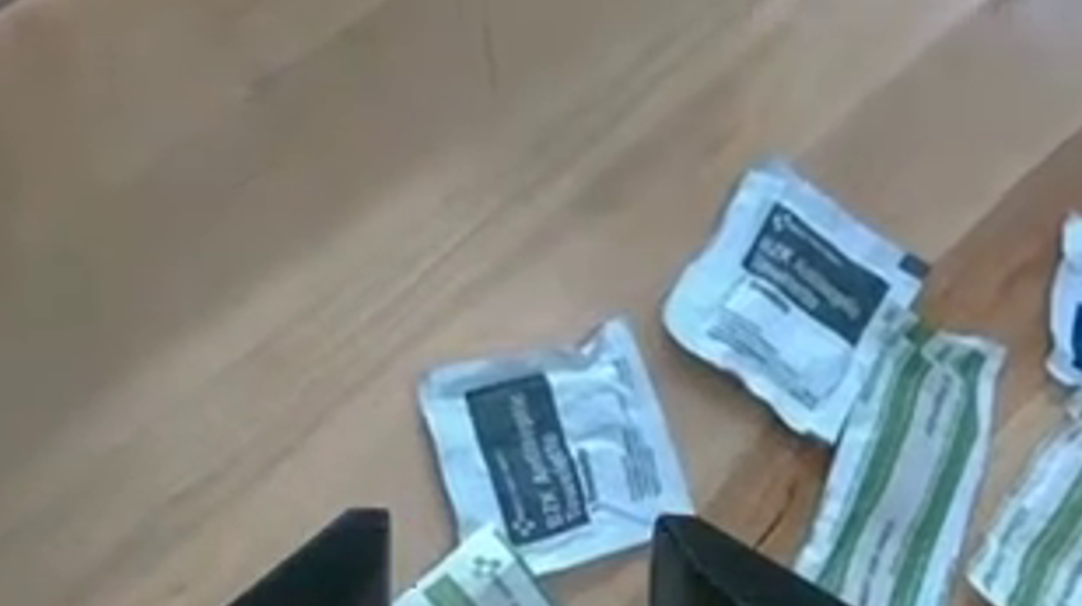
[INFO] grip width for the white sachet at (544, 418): 5.4 centimeters
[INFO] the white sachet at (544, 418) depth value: 25.7 centimeters
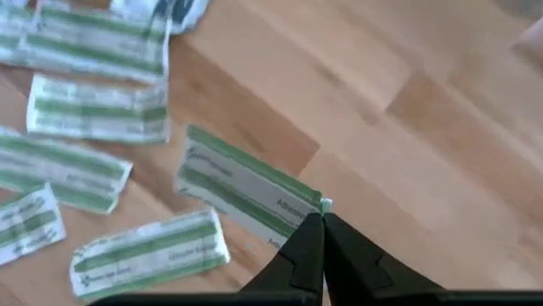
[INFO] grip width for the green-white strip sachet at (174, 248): 3.3 centimeters
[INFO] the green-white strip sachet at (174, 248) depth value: 18.0 centimeters
